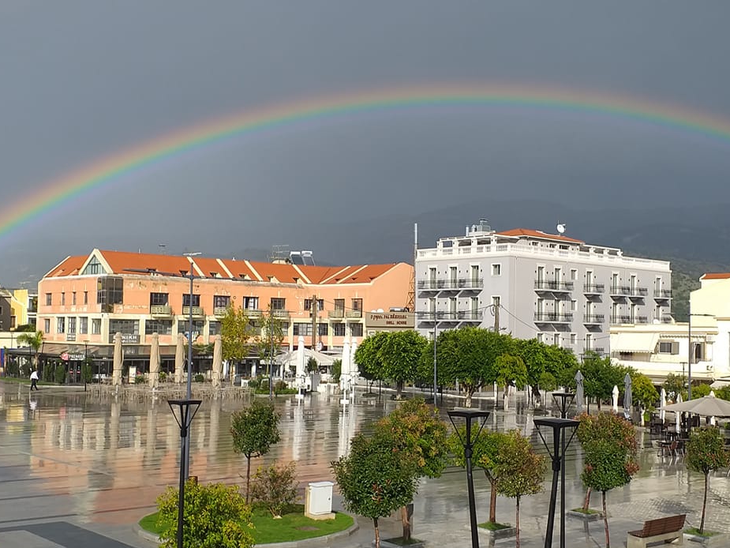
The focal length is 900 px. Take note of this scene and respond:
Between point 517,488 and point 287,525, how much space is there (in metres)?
6.78

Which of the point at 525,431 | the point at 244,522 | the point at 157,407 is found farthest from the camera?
the point at 157,407

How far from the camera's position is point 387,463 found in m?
18.5

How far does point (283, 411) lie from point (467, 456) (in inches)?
1909

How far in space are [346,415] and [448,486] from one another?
26.6 metres

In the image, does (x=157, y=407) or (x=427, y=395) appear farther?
(x=427, y=395)

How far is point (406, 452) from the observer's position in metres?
21.0

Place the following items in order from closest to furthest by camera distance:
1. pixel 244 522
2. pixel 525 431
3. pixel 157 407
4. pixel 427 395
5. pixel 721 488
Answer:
pixel 244 522 → pixel 721 488 → pixel 525 431 → pixel 157 407 → pixel 427 395

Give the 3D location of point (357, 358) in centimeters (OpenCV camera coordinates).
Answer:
(-67, 745, 7838)

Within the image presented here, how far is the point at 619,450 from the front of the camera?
75.4ft

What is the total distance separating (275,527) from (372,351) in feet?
172

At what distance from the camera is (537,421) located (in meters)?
15.6

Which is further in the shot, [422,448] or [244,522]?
[422,448]

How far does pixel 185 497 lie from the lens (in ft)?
49.2

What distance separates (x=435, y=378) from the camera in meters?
65.9

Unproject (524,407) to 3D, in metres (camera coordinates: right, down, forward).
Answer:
(12.09, 10.17, 67.30)

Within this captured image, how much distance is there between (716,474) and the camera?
38.5 meters

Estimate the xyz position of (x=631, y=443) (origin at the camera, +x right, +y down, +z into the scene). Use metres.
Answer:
(7.62, 4.84, 25.18)

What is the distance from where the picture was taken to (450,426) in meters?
46.7

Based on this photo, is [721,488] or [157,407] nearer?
[721,488]

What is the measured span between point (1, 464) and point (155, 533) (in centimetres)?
1531

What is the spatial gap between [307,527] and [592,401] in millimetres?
50779

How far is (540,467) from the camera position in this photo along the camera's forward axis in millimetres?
22431
